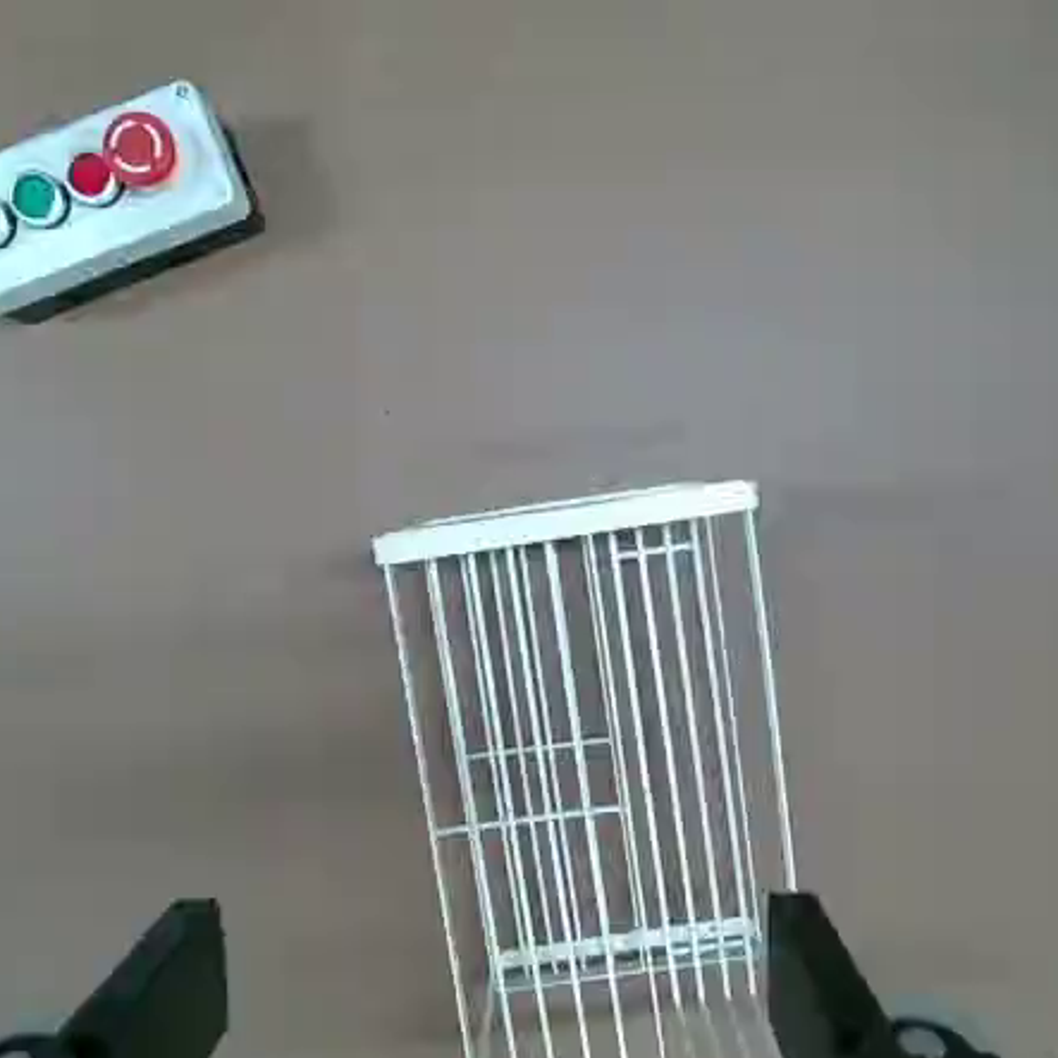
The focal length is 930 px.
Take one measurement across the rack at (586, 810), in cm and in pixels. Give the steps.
True span ~ 24.1 cm
Opposite edges: (431, 847), (785, 795)
Span in the image = sqrt((785 - 431)**2 + (847 - 795)**2) = 358 px
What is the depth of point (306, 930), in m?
0.628
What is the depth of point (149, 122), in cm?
49.7
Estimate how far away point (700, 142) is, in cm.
57.5
